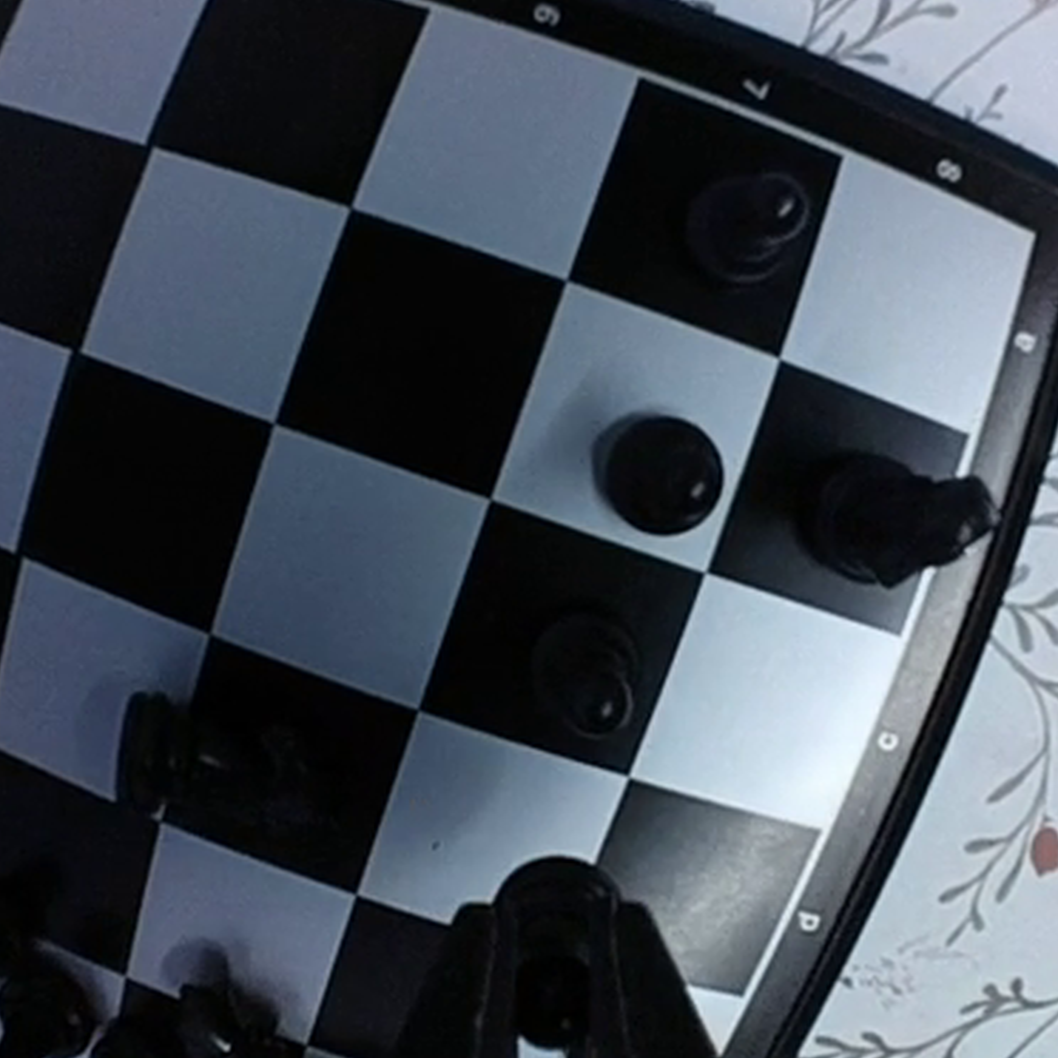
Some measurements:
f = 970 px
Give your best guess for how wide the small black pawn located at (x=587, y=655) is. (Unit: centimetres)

1.4 cm

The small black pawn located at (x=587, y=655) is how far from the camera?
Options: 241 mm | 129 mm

129 mm

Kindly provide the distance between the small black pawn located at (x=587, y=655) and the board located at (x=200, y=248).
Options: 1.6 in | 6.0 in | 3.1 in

3.1 in

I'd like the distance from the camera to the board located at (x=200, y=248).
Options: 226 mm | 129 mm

129 mm

